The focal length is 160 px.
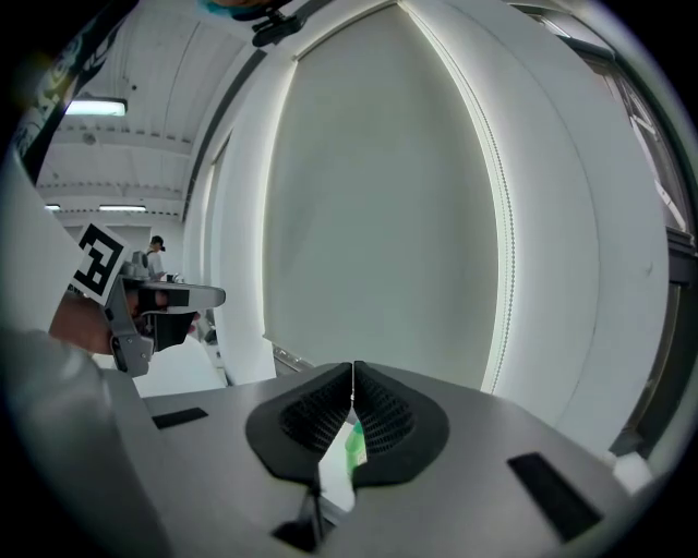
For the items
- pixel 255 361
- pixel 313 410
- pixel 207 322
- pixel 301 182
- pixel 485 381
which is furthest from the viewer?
pixel 207 322

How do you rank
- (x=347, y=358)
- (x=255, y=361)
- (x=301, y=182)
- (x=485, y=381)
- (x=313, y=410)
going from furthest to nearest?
(x=255, y=361) > (x=301, y=182) > (x=347, y=358) > (x=485, y=381) > (x=313, y=410)

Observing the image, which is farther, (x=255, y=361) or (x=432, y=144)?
(x=255, y=361)

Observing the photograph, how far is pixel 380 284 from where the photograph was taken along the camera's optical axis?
34.5 centimetres

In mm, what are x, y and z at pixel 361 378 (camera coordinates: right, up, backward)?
(6, -60, -91)

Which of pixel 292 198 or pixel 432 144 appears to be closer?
pixel 432 144

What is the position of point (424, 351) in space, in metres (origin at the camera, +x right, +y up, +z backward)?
(0.144, -0.141, -0.292)

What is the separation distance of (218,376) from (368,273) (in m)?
0.865

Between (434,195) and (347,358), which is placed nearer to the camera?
(434,195)

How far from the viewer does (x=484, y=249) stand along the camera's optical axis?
23.0 cm

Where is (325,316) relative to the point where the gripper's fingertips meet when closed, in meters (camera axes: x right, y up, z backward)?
(-0.062, -0.048, -0.332)

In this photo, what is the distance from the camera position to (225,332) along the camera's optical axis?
566mm

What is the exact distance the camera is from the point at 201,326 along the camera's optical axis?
1.164 metres

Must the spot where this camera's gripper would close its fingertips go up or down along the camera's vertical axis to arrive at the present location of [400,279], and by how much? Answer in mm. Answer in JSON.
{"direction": "up", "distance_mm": 53}

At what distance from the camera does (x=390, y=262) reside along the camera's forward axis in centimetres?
32.8

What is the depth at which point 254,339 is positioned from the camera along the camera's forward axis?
2.138 ft

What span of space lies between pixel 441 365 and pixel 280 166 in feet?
2.700

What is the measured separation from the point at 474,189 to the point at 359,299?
0.320 m

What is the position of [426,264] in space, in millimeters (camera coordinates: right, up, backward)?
(140, 28, -288)

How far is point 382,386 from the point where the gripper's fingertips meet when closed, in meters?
0.039

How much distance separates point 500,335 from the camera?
215 millimetres

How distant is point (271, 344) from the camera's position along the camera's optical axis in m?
0.706

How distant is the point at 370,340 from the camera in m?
0.361

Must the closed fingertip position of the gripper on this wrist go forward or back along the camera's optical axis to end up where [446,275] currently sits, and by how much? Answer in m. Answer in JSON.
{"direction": "forward", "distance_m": 0.162}

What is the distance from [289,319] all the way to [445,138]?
0.654 metres

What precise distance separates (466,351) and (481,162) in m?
0.343

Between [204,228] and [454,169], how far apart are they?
253.4cm
